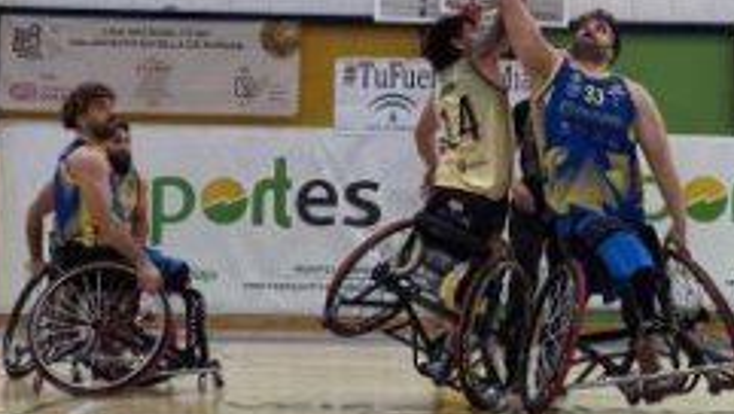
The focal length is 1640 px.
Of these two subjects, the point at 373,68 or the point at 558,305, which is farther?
the point at 373,68

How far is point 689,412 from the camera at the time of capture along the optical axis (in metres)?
5.91

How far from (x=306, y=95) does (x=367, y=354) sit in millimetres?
4104

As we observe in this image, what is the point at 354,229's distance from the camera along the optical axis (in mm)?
13044

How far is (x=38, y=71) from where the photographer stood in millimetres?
13137

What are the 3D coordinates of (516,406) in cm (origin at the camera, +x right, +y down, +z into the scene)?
(51, 68, 556)

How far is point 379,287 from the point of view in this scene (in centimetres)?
613

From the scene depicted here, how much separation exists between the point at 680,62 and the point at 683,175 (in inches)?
35.5

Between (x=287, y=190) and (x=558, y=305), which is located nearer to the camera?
(x=558, y=305)

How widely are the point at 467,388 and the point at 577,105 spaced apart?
1.03 meters

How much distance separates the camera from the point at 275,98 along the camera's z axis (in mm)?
13079

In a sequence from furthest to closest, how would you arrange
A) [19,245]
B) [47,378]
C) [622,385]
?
[19,245], [47,378], [622,385]

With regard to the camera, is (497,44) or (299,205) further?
(299,205)

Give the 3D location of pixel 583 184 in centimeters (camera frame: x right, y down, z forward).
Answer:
(73, -8, 550)

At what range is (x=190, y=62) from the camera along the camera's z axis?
1316 cm

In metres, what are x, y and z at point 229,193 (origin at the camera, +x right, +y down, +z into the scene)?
(-1.08, -0.11, 13.11)

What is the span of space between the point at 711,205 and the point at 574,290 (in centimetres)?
781

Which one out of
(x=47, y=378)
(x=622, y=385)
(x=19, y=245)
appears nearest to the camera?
(x=622, y=385)

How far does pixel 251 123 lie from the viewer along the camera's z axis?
1315 cm

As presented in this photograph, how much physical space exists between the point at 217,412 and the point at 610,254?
5.06 feet

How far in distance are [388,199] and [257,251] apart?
1.11m

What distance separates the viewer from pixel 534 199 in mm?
5705

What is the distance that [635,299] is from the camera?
5305 mm
